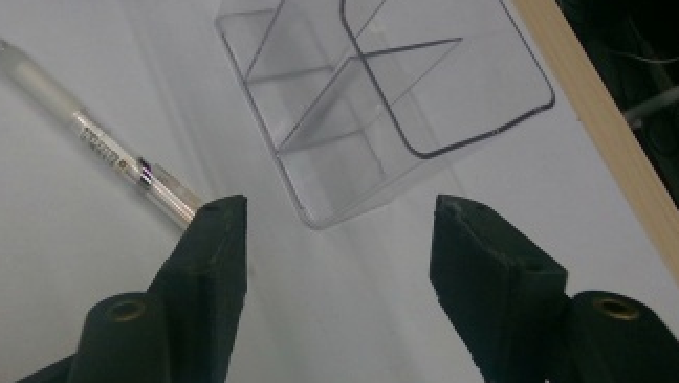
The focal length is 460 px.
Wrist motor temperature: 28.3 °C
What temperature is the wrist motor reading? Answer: 28.3 °C
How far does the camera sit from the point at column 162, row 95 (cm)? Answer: About 20.9 centimeters.
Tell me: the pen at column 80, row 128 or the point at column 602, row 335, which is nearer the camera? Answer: The point at column 602, row 335.
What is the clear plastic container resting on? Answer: The clear plastic container is on a white tabletop.
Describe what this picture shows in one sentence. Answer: Two dark gripper fingers reach over a white surface with a wooden edge, where a pen and a clear plastic holder with compartments are lying.
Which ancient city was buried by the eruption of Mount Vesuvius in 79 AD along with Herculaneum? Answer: Pompeii was buried along with Herculaneum in that eruption.
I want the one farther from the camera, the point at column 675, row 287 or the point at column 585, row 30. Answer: The point at column 585, row 30.
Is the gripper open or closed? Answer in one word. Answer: Open
